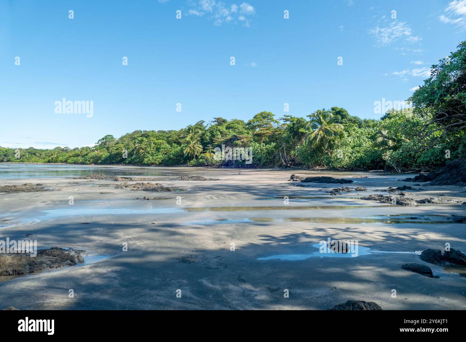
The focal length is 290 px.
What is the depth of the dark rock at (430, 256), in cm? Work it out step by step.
Endpoints: (419, 255), (444, 259)
True size ≈ 36.3 cm
Size in pixels = √((444 − 419)² + (259 − 255)²) = 25 px
Depth = focal length × true size ÷ size in pixels = 290 × 36.3 ÷ 25 = 421.1 cm
